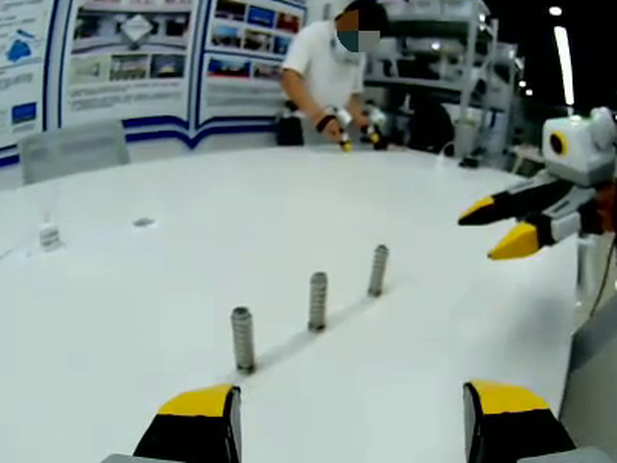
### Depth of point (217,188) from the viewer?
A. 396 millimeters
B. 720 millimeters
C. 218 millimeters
B. 720 millimeters

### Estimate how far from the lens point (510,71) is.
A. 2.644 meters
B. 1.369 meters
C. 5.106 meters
A. 2.644 meters

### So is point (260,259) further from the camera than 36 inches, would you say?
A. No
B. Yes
A. No

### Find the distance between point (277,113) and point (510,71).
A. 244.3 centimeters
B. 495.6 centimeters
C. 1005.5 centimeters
A. 244.3 centimeters

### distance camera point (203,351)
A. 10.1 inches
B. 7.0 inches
A. 10.1 inches

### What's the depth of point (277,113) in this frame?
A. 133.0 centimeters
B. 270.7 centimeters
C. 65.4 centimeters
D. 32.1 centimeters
B. 270.7 centimeters

